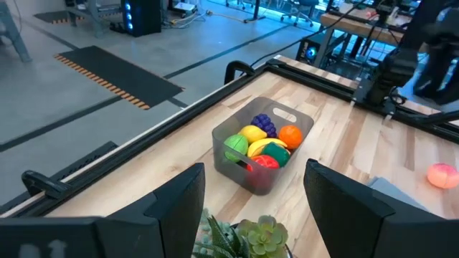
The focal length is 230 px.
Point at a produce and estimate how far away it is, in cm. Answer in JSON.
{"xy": [254, 133], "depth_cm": 49.1}
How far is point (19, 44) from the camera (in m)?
2.380
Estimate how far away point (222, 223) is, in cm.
32.0
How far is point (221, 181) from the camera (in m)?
0.433
